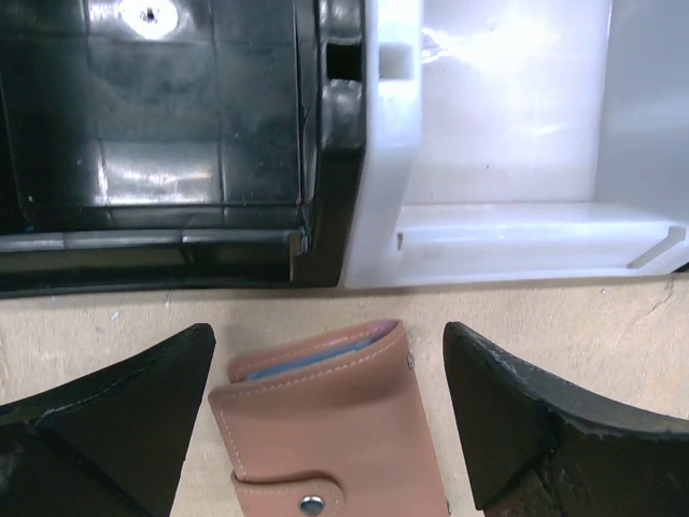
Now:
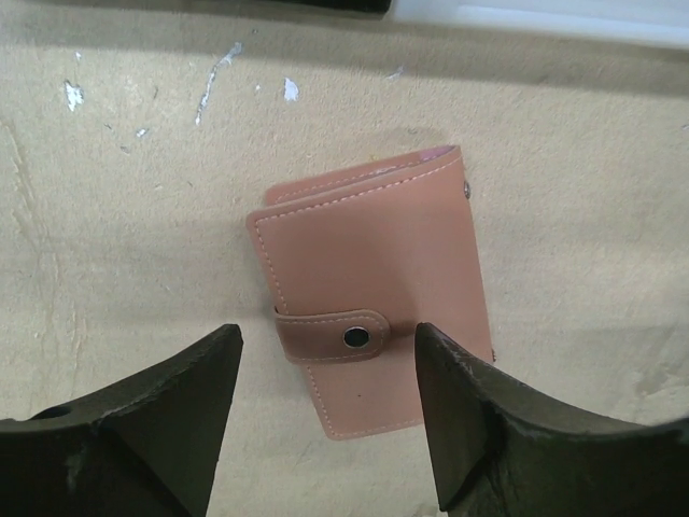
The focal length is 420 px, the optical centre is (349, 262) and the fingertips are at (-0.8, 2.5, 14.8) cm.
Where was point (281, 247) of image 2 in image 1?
[240, 423]
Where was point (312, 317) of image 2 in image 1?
[270, 485]
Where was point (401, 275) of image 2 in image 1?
[352, 445]
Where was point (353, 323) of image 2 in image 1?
[309, 492]
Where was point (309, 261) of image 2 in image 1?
[266, 436]
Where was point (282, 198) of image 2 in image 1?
[244, 370]
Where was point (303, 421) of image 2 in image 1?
out of view
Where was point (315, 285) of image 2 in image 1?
[273, 458]
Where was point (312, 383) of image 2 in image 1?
out of view
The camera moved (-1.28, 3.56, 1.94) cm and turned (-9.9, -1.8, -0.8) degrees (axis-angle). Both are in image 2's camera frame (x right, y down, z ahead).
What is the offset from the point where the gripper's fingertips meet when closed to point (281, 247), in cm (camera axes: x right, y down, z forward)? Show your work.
Same point in image 1: (240, 423)
Lens distortion: small
With the camera's turn undone = (240, 423) rotated by (9.9, 1.8, 0.8) degrees = (257, 342)
Disparity in y = 342 - 247 = 95 px
Pixels from centre = 342 - 262 = 80 px
Depth = (focal length * move down - pixels from centre * move ahead) / disparity = (420 * 3.56 - 80 * 1.94) / 95 = (1495.2 - 155.2) / 95 = 1340 / 95 = 14.1 cm
Right of the camera = (x - centre x) * depth / focal length = (281 - 349) * 14.1 / 420 = -2.3 cm
Down from the camera = (y - centre y) * depth / focal length = (247 - 262) * 14.1 / 420 = -0.5 cm
Offset = (right, down, depth) - fingertips = (-2.3, -0.5, 14.1) - (-0.8, 2.5, 14.8) = (-1.5, -3.0, -0.7) cm
If I closed now, would that point be between the fingertips? no
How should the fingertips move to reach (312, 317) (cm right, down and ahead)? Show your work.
Same point in image 1: (270, 485)
Lens distortion: small
With the camera's turn undone = (270, 485) rotated by (9.9, 1.8, 0.8) degrees = (286, 397)
Disparity in y = 397 - 317 = 80 px
Pixels from centre = 397 - 262 = 135 px
Depth = (focal length * move down - pixels from centre * move ahead) / disparity = (420 * 3.56 - 135 * 1.94) / 80 = (1495.2 - 261.9) / 80 = 1233.3 / 80 = 15.4 cm
Right of the camera = (x - centre x) * depth / focal length = (312 - 349) * 15.4 / 420 = -1.4 cm
Down from the camera = (y - centre y) * depth / focal length = (317 - 262) * 15.4 / 420 = 2.0 cm
Offset = (right, down, depth) - fingertips = (-1.4, 2.0, 15.4) - (-0.8, 2.5, 14.8) = (-0.6, -0.5, 0.6) cm
If I closed now, would that point be between the fingertips? maybe
